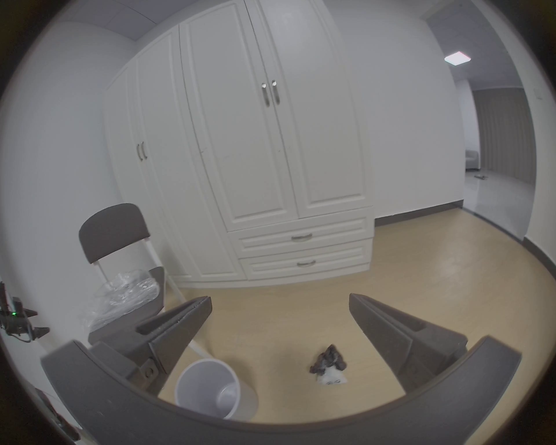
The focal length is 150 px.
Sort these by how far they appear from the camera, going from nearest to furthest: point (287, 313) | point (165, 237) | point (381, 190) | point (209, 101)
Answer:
point (209, 101) → point (287, 313) → point (165, 237) → point (381, 190)

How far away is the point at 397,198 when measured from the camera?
1.164 meters

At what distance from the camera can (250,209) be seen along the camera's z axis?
750 mm

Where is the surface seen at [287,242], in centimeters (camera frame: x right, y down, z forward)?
(4.8, 10.4, 80.4)

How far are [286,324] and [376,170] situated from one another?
51.58 inches

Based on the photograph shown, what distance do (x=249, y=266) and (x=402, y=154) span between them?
1.544 meters

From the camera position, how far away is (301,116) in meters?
0.557

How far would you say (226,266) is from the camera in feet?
3.021

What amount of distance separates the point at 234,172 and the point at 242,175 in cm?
4.0

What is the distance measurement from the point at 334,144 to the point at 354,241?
1.662ft

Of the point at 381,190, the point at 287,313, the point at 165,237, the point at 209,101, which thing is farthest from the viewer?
the point at 381,190

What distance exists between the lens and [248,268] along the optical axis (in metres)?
0.909

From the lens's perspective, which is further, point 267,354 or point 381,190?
point 381,190

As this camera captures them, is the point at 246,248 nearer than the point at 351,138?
No

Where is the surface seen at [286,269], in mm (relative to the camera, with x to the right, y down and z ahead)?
(53, 279, 889)

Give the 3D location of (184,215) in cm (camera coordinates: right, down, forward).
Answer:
(-55.2, -4.8, 79.2)

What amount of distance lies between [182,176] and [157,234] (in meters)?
0.499

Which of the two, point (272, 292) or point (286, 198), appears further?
point (272, 292)

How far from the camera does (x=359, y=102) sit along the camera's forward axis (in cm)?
50.2

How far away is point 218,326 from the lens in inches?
28.64

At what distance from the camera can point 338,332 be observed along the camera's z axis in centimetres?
57.2

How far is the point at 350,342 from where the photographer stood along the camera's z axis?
506 mm

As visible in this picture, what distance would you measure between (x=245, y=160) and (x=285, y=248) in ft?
1.621
